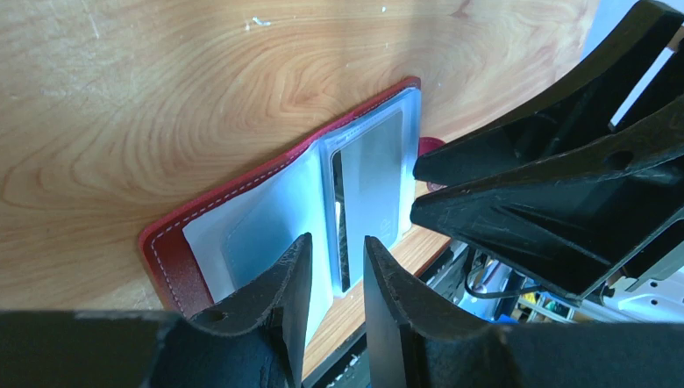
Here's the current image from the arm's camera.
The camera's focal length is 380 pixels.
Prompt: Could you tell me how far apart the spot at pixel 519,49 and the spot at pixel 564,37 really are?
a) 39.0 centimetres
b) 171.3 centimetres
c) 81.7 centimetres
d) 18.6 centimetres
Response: d

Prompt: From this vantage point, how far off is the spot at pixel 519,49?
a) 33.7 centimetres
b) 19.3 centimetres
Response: a

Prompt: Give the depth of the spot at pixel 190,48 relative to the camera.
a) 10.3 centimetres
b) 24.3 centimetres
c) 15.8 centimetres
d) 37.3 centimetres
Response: a

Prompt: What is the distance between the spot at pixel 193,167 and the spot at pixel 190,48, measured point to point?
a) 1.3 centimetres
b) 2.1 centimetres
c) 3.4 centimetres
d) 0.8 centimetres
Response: c

